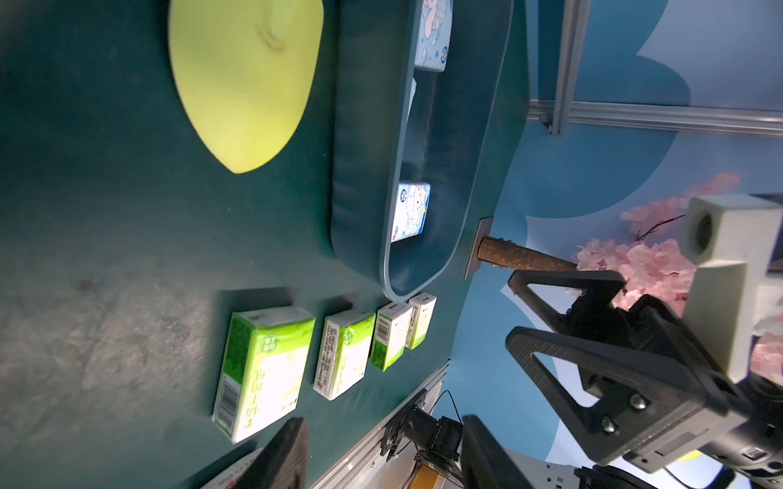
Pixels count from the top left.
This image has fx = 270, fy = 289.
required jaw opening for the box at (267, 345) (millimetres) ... 55
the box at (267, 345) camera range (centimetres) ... 17.1
